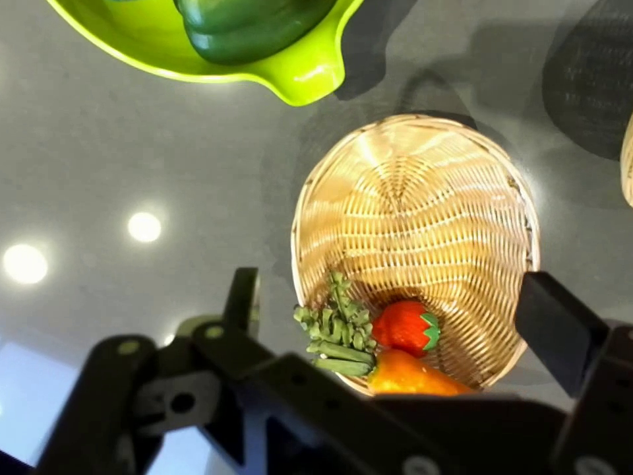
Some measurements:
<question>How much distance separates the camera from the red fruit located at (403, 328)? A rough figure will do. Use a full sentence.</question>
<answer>The red fruit located at (403, 328) lies at roughly 36 centimetres from the camera.</answer>
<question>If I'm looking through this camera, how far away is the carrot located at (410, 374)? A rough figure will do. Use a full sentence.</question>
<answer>In camera coordinates, the carrot located at (410, 374) has a depth of 34 centimetres.</answer>
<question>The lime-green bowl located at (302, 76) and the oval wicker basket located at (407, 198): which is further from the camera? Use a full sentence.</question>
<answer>Out of the lime-green bowl located at (302, 76) and the oval wicker basket located at (407, 198), the one further from the camera is the oval wicker basket.</answer>
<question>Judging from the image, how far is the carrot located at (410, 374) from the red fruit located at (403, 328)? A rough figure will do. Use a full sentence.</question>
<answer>The 3D distance between the carrot located at (410, 374) and the red fruit located at (403, 328) comes to 3 centimetres.</answer>
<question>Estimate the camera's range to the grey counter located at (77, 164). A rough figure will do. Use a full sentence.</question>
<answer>The distance between the camera and the grey counter located at (77, 164) comes out to 36 centimetres.</answer>
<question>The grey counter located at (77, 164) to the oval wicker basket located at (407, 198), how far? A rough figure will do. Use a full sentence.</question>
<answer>Taking depth into account, the grey counter located at (77, 164) and the oval wicker basket located at (407, 198) are 25 centimetres apart.</answer>
